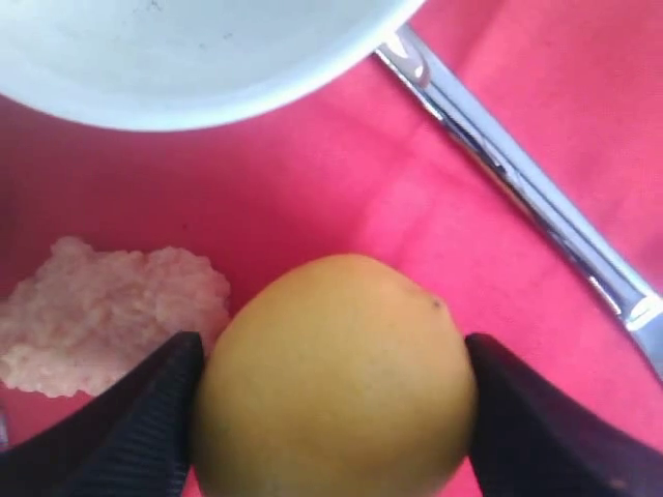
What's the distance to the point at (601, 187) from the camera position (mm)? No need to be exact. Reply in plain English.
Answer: About 133 millimetres from the camera.
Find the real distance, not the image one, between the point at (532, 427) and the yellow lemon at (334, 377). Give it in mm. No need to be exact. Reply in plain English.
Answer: Best guess: 33 millimetres.
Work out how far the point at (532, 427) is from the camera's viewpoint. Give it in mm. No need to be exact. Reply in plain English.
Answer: Maybe 83 millimetres.
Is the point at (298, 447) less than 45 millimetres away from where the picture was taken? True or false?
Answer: false
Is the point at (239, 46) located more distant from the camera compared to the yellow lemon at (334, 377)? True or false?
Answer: true
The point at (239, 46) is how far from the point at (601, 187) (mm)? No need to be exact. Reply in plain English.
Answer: About 101 millimetres.
